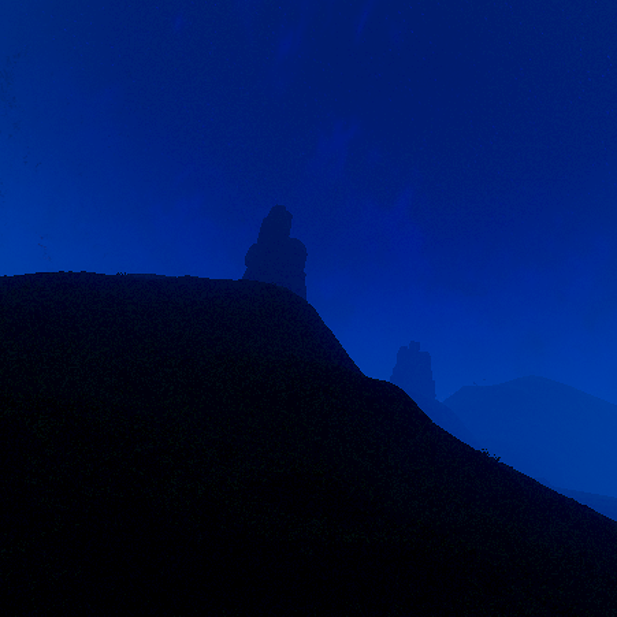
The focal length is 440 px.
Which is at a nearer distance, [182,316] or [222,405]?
[222,405]

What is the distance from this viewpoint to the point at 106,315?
31130 millimetres

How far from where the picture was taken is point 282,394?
76.9ft

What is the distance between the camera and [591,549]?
22.4 metres

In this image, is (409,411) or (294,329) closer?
(409,411)

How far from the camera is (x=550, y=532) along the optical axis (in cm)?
2353

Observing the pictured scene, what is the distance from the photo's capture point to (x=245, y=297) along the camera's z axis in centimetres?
4373

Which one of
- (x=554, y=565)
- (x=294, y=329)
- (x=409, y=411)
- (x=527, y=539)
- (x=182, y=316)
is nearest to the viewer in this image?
(x=554, y=565)

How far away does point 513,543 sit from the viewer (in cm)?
1997

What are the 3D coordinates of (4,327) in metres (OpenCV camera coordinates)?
(-16.60, 1.04, 24.71)

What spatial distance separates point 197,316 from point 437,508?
22224 mm

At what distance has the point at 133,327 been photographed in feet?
97.9

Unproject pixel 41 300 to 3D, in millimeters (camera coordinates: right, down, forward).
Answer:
(-18949, -585, 31949)

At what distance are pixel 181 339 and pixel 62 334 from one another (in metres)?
6.78

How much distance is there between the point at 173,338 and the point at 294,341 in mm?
12846

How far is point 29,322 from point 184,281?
20.7m

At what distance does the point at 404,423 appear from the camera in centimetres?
2827

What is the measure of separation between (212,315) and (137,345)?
394 inches

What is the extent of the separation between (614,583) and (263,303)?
32.2m

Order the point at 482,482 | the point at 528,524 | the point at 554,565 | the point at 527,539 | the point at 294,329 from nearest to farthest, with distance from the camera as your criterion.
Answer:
the point at 554,565
the point at 527,539
the point at 528,524
the point at 482,482
the point at 294,329

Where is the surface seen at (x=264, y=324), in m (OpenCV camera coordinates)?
(-3.92, 1.48, 39.50)

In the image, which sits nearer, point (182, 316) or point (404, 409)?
point (404, 409)

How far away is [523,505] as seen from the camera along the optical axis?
2591 cm
